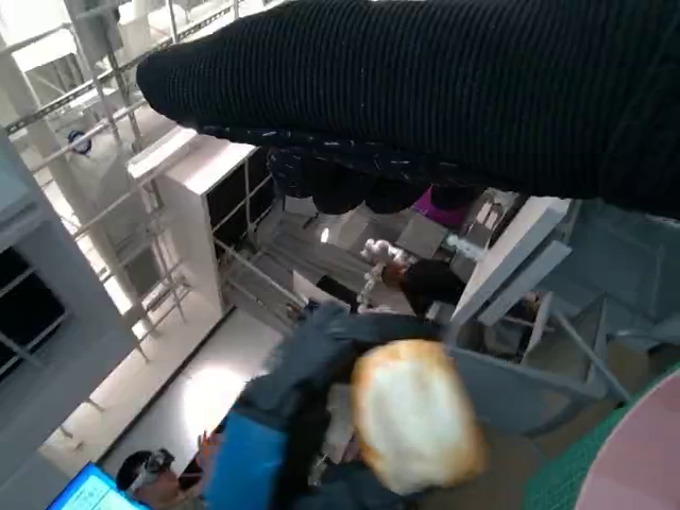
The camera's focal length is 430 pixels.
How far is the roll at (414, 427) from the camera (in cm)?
15.0
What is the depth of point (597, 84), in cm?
6.6
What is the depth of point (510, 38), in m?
0.070
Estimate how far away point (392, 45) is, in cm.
7.6
